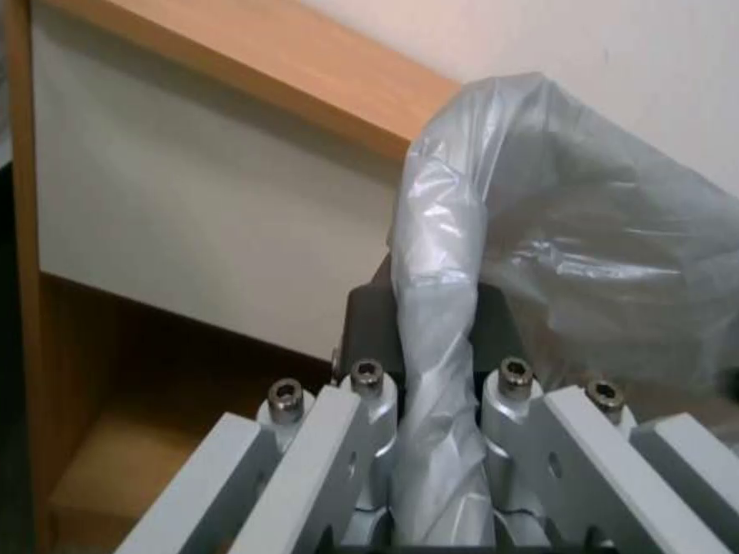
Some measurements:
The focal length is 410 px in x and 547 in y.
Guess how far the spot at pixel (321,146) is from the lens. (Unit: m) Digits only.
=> 0.247
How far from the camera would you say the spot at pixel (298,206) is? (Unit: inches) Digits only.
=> 10.6
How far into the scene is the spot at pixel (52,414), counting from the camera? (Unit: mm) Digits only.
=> 386
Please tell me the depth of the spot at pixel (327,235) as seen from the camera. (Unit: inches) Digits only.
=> 11.1
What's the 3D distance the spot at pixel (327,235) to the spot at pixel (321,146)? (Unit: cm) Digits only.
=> 5.1
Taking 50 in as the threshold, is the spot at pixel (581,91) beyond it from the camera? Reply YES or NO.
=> NO
